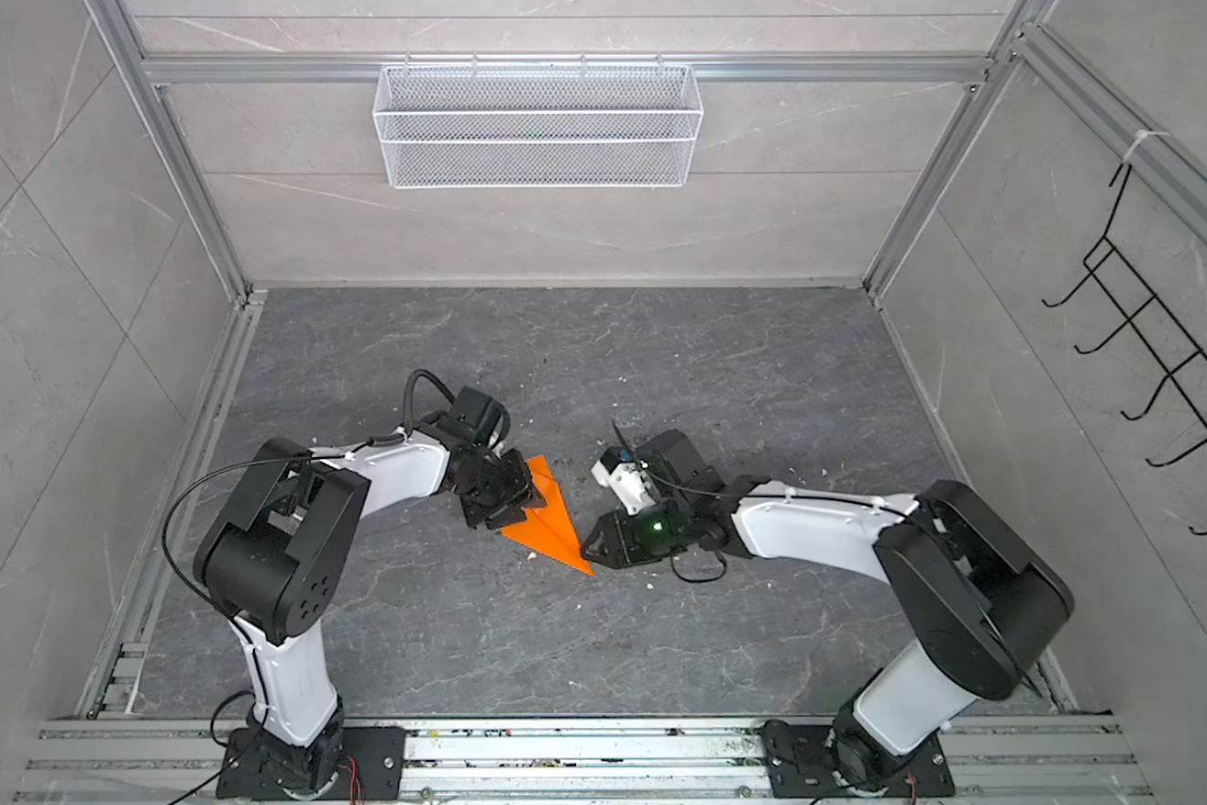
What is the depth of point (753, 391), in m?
1.092
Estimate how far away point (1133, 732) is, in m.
0.766
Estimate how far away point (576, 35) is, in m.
0.919
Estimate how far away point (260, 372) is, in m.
1.115
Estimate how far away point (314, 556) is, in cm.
49.0
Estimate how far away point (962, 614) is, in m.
0.457
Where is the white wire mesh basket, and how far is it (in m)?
(460, 136), 0.959 m
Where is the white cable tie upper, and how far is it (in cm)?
(1142, 134), 71.5 cm
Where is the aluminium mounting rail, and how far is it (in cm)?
(66, 762), 75.8 cm
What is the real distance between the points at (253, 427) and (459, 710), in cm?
52.7
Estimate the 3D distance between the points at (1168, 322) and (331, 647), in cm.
101.3
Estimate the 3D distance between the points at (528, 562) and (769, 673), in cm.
32.4
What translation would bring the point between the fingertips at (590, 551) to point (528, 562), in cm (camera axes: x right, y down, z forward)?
-8.2, 1.9, 1.3
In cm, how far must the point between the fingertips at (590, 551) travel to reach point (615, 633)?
10.5
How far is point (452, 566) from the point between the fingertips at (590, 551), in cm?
18.6
